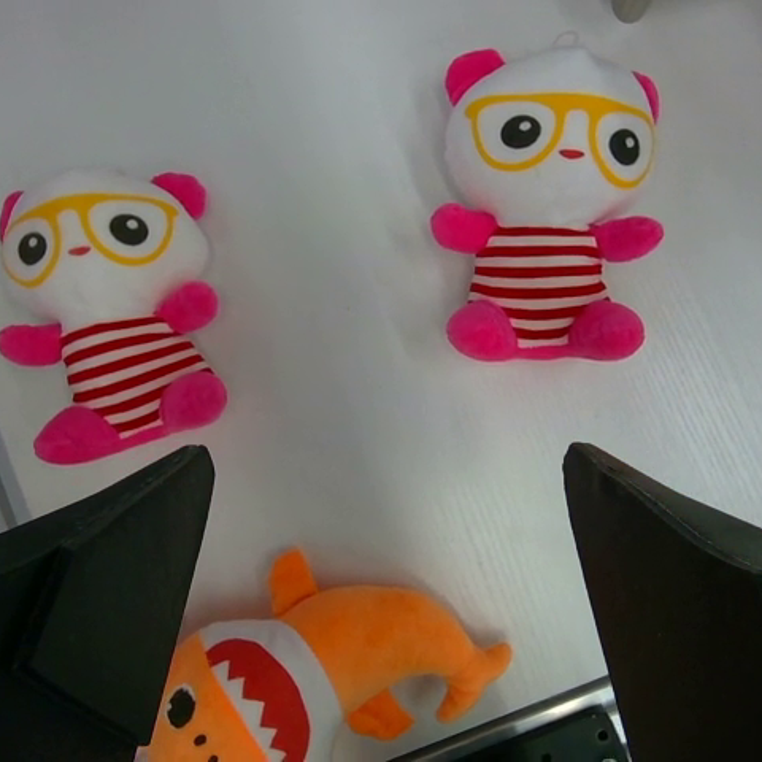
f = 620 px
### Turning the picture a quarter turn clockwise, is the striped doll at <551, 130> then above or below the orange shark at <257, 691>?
Below

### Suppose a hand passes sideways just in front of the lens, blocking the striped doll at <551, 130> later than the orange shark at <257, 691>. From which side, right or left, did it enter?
Left

